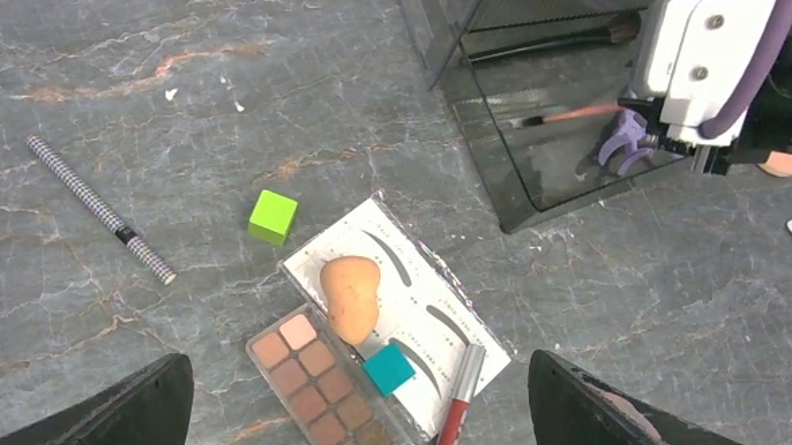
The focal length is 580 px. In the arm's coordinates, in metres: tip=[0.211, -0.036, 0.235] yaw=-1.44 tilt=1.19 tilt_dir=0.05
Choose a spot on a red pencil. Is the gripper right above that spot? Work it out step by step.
Red pencil: pixel (464, 379)
Spot straight below the gripper: (287, 429)
Error right in the image ≈ 0.114 m
Error up in the image ≈ 0.032 m
Image right, in the arm's axes = (cos(yaw), sin(yaw)) = (cos(-1.44), sin(-1.44)) = (0.130, -0.991)
Image up, in the arm's axes = (-sin(yaw), cos(yaw)) = (0.991, 0.130)
Move = error right · image right + error up · image up = 0.114 · (0.130, -0.991) + 0.032 · (0.991, 0.130) = (0.047, -0.109) m
New position = tip + move = (0.211, -0.036) + (0.047, -0.109) = (0.258, -0.145) m
Distance to move = √(0.047² + (-0.109)²) = 0.119 m
Lined up (within 0.02 m)? 0.119 ≥ 0.02, so no
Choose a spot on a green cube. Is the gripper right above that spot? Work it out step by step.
Green cube: pixel (270, 220)
Spot straight below the gripper: (287, 429)
Error right in the image ≈ -0.018 m
Error up in the image ≈ 0.127 m
Image right, in the arm's axes = (cos(yaw), sin(yaw)) = (cos(-1.44), sin(-1.44)) = (0.130, -0.991)
Image up, in the arm's axes = (-sin(yaw), cos(yaw)) = (0.991, 0.130)
Move = error right · image right + error up · image up = -0.018 · (0.130, -0.991) + 0.127 · (0.991, 0.130) = (0.124, 0.034) m
New position = tip + move = (0.211, -0.036) + (0.124, 0.034) = (0.335, -0.002) m
Distance to move = √(0.124² + 0.034²) = 0.129 m
Lined up (within 0.02 m)? 0.129 ≥ 0.02, so no
